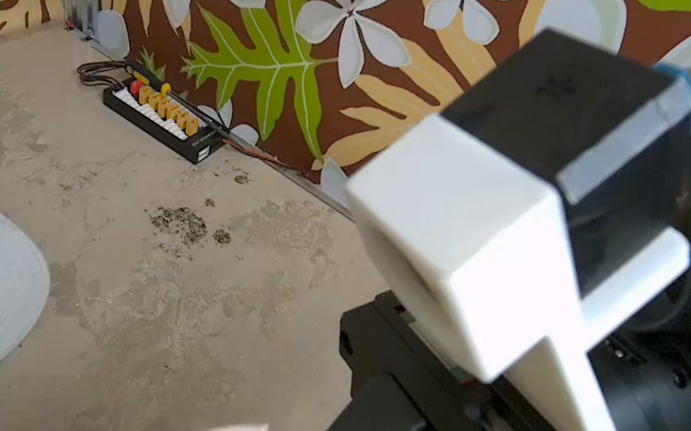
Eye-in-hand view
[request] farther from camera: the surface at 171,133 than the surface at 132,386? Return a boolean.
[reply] true
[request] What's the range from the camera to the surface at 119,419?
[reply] 378 millimetres
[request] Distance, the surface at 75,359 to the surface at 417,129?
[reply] 401 millimetres
